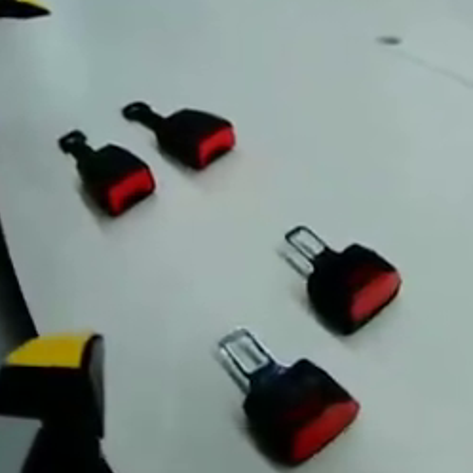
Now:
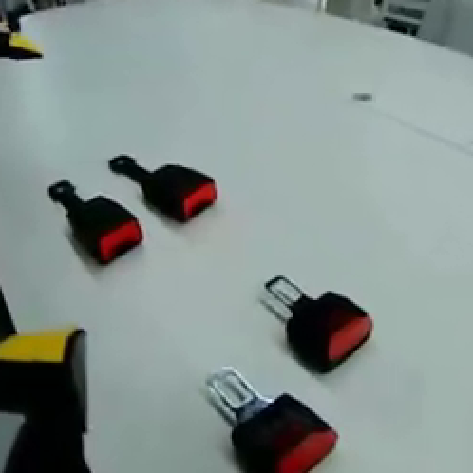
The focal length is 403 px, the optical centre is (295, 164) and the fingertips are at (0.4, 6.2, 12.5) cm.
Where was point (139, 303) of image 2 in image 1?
[152, 256]
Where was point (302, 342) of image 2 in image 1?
[324, 301]
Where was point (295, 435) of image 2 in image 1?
[314, 406]
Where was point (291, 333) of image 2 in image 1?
[312, 290]
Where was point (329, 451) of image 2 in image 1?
[350, 422]
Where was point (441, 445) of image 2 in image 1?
[469, 418]
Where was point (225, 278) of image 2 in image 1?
[243, 228]
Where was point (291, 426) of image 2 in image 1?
[310, 395]
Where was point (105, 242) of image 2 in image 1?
[115, 192]
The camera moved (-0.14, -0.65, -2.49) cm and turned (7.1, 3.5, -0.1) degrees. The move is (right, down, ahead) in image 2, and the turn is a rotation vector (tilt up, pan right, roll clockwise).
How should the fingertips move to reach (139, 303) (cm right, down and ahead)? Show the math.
Same point in image 1: (152, 256)
Lens distortion: too large to triangulate
Depth ≈ 29.0 cm
Right of the camera ≈ -12.4 cm
Down from the camera ≈ 11.1 cm
From the fingertips = (right, down, depth) - fingertips = (-12.4, 11.1, 29.0) - (0.4, 6.2, 12.5) = (-12.8, 4.9, 16.5) cm
If I closed now, would that point be between the fingertips? no
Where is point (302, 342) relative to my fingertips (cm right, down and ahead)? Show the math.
Same point in image 1: (324, 301)
Lens distortion: too large to triangulate
Depth ≈ 26.2 cm
Right of the camera ≈ 0.5 cm
Down from the camera ≈ 12.5 cm
From the fingertips = (right, down, depth) - fingertips = (0.5, 12.5, 26.2) - (0.4, 6.2, 12.5) = (0.1, 6.3, 13.7) cm
If I closed now, would that point be between the fingertips? no
